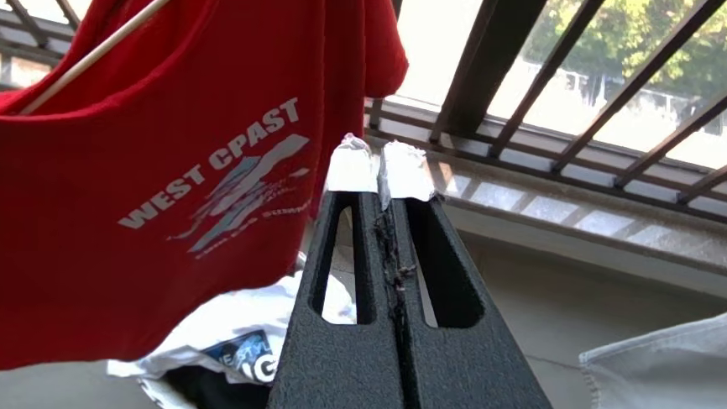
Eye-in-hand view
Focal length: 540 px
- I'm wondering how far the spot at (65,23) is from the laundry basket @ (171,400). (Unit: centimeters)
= 81.8
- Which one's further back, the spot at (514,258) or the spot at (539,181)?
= spot at (514,258)
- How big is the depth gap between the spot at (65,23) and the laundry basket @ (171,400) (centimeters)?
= 18.9
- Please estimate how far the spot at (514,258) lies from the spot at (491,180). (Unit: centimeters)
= 29.0
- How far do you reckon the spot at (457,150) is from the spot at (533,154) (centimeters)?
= 15.1
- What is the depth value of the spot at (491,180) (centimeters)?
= 110.0
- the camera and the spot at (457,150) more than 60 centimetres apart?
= yep
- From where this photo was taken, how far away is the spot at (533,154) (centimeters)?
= 109.1
